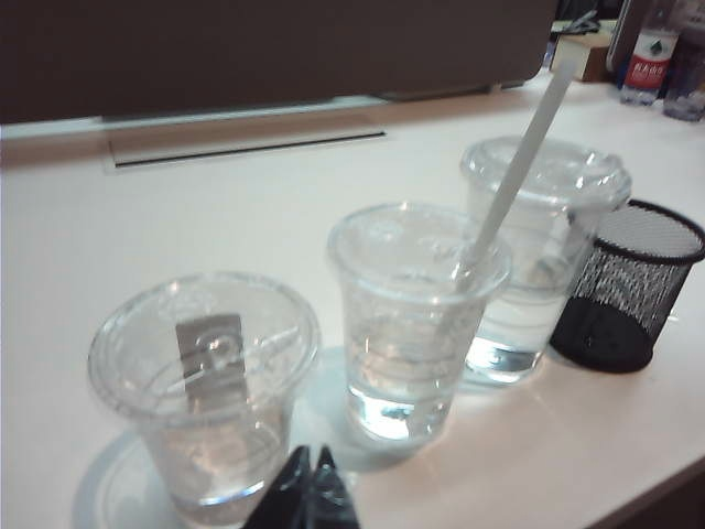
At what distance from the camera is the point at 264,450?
0.746ft

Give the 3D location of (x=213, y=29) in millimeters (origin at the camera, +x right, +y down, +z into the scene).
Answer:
(-205, -326, 692)

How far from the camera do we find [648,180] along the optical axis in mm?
679

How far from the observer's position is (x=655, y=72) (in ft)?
3.05

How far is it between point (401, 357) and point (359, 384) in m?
0.04

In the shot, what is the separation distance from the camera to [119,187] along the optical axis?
56.6 centimetres

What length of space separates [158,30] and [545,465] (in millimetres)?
678

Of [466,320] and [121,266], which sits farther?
[121,266]

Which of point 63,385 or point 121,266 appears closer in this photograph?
point 63,385

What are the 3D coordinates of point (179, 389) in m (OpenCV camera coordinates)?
(-0.076, 0.051, 0.207)

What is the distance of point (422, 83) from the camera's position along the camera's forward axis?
2.940 ft

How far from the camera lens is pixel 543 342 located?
34.2 centimetres

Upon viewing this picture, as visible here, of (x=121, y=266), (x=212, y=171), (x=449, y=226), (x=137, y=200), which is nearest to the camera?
(x=449, y=226)

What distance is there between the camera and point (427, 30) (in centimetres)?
84.3

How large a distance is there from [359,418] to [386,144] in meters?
0.50

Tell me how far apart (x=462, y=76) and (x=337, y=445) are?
799mm

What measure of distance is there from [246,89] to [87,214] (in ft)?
1.13

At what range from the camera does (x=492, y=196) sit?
0.917 ft

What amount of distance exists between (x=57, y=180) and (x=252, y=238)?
26.0 centimetres

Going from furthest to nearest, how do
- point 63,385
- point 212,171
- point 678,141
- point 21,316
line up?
point 678,141 → point 212,171 → point 21,316 → point 63,385

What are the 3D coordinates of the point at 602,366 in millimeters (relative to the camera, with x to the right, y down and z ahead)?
(174, 73, 364)

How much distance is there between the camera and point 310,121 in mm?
787

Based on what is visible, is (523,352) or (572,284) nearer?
(572,284)
